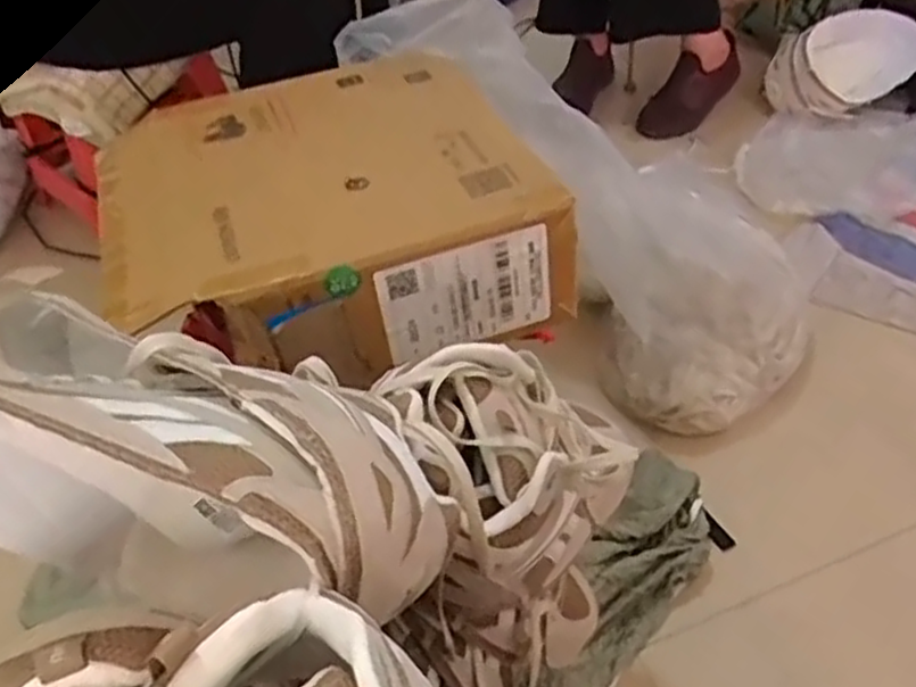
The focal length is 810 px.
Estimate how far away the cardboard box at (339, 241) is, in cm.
79.4
